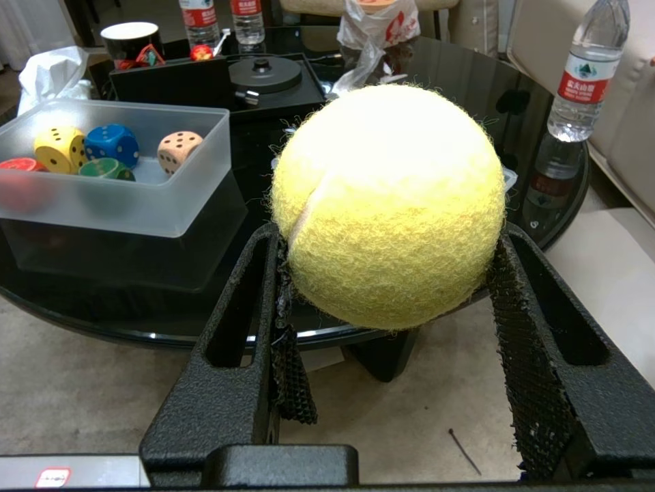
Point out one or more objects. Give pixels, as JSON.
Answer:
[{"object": "tennis ball", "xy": [388, 205]}]

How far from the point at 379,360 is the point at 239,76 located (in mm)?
547

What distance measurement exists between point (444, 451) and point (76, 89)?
0.811m

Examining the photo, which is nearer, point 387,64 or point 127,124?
point 127,124

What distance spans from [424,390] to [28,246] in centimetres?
62.8

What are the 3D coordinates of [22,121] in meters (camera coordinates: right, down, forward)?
(-0.378, -0.154, 0.563)

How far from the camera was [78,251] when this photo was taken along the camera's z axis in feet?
1.600

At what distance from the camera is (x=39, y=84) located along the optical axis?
2.092ft

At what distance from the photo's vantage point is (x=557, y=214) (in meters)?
0.515

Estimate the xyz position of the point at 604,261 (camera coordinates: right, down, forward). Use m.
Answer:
(0.530, 0.028, 0.825)

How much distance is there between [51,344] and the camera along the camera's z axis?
0.905 metres

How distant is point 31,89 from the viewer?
0.640 metres

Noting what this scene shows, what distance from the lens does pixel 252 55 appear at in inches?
36.58

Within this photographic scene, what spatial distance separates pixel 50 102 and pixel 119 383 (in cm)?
50.1

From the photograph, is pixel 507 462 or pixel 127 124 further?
pixel 507 462

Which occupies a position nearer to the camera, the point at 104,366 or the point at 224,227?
the point at 224,227

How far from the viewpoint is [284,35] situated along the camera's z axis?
1.002m

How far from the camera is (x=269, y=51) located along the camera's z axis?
3.105ft
